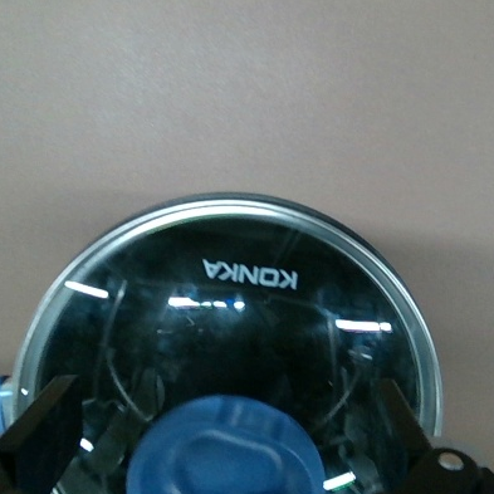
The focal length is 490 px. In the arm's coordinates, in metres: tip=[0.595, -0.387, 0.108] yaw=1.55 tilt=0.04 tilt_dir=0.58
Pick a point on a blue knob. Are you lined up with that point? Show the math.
Blue knob: at (221, 463)
Spot straight below the gripper: (227, 388)
Offset right in the picture ≈ -0.001 m
Offset up in the picture ≈ -0.014 m
Picture right, in the arm's axes = (cos(yaw), sin(yaw)) = (cos(1.55), sin(1.55)) = (0.021, 1.000)
Picture up, in the arm's axes = (-sin(yaw), cos(yaw)) = (-1.000, 0.021)
Move = offset right · picture right + offset up · picture up = -0.001 · (0.021, 1.000) + (-0.014) · (-1.000, 0.021) = (0.014, -0.001) m
Target = tip + move = (0.595, -0.387) + (0.014, -0.001) = (0.609, -0.388) m
Distance to move = √(0.014² + (-0.001)²) = 0.014 m
Lined up (within 0.02 m)? 0.014 < 0.02, so yes
